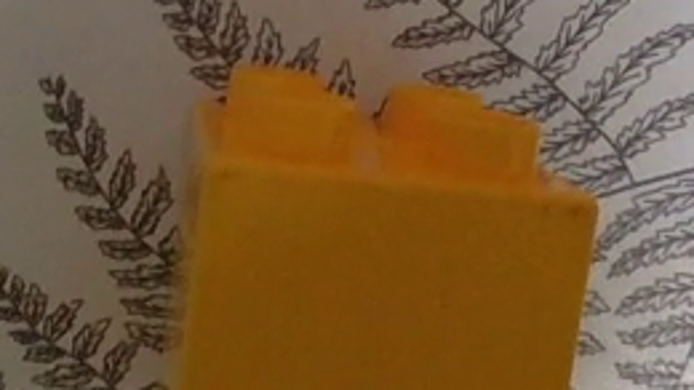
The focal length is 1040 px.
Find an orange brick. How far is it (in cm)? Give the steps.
Position in the image: (361, 348)
Edge pixels: (179, 339), (569, 380)
Apparent span = sqrt((569 - 179)^2 + (380 - 339)^2) = 392 px
True span: about 3.4 cm
Distance = focal length * true span / apparent span = 1040 * 3.4 / 392 = 9.0 cm
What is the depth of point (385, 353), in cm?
8.9
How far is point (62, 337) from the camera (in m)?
0.112
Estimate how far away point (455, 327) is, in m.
0.089
